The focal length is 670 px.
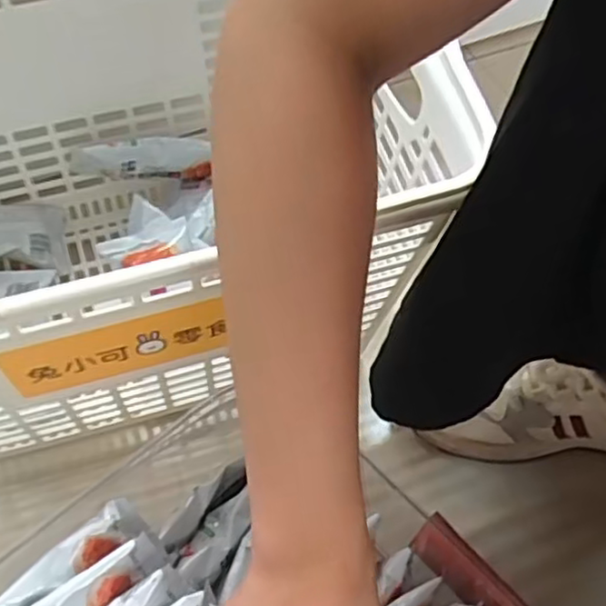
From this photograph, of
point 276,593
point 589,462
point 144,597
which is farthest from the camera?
point 589,462

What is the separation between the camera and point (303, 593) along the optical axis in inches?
10.27

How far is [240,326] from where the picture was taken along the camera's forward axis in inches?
10.83

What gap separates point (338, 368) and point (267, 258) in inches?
2.01

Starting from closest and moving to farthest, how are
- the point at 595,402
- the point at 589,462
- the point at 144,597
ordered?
the point at 144,597 < the point at 595,402 < the point at 589,462

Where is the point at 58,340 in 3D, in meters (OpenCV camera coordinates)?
(-0.139, 0.023, 0.377)

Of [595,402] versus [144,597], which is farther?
[595,402]

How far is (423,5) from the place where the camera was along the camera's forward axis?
0.792ft

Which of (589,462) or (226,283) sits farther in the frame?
(589,462)

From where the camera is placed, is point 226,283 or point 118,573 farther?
point 118,573

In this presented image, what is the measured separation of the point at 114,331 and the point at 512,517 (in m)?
0.333

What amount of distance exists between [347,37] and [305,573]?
0.659ft

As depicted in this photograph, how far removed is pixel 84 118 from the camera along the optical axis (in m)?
0.589

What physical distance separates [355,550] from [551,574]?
298 mm

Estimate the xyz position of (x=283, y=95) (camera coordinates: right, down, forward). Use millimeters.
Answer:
(-8, -74, 262)

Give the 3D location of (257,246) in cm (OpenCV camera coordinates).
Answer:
(-1.8, -2.0, 26.7)

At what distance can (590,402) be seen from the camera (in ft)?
1.542

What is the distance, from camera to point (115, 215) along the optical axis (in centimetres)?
64.1

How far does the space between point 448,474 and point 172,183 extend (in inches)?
14.35

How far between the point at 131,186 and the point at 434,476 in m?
0.380

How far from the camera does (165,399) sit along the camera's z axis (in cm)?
49.9

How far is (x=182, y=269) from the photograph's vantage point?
347 mm

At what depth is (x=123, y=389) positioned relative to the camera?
0.460 metres
